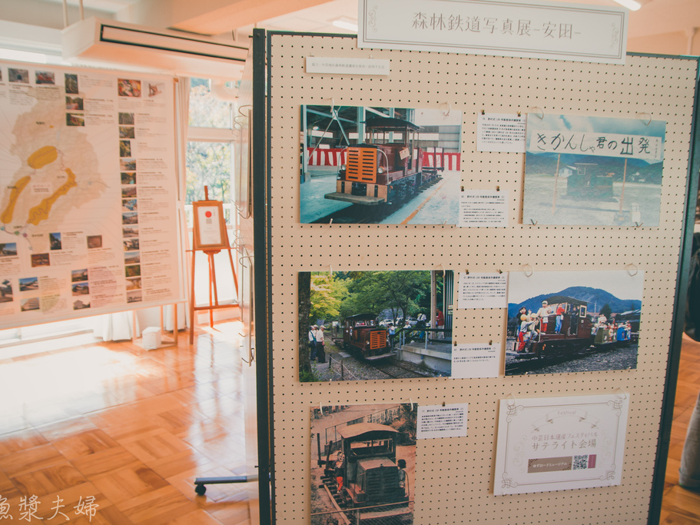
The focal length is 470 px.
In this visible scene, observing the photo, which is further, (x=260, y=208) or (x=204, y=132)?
(x=204, y=132)

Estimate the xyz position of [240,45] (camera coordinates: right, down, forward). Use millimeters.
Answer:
(-880, -1750, 3847)

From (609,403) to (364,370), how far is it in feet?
2.43

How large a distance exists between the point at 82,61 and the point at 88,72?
90 cm

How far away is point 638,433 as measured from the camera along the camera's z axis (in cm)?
141

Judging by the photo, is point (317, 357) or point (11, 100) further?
point (11, 100)

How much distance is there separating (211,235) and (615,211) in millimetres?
3981

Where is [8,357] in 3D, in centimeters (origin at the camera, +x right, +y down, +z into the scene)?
(-301, 84, 425)

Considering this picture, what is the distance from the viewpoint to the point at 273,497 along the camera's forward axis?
129 cm

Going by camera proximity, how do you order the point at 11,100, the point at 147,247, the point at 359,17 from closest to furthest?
the point at 359,17
the point at 11,100
the point at 147,247

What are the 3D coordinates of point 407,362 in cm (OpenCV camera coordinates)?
(16, 27, 128)

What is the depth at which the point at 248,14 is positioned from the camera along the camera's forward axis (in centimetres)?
340

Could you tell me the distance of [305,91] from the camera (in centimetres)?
117

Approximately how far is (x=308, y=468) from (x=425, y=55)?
3.69 ft

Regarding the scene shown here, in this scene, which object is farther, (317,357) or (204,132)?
(204,132)

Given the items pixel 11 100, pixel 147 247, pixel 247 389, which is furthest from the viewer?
pixel 147 247

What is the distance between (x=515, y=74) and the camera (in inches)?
48.9

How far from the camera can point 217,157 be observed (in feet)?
18.1

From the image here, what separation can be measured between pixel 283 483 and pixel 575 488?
0.86m

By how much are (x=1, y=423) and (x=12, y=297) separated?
2.69 ft

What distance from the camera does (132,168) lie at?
132 inches

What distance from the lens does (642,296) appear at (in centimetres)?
135

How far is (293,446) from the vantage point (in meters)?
1.27
